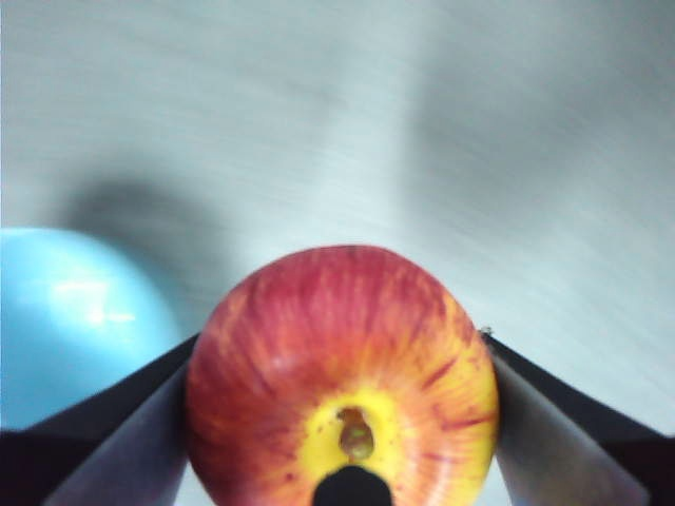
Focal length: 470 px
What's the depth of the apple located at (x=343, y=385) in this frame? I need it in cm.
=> 8.8
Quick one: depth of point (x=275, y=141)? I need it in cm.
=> 24.4
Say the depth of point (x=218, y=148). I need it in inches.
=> 9.8
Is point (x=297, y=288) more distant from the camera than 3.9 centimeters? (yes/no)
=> Yes.
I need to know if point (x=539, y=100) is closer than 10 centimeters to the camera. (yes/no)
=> No.
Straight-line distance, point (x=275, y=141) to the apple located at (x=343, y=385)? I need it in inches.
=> 7.1
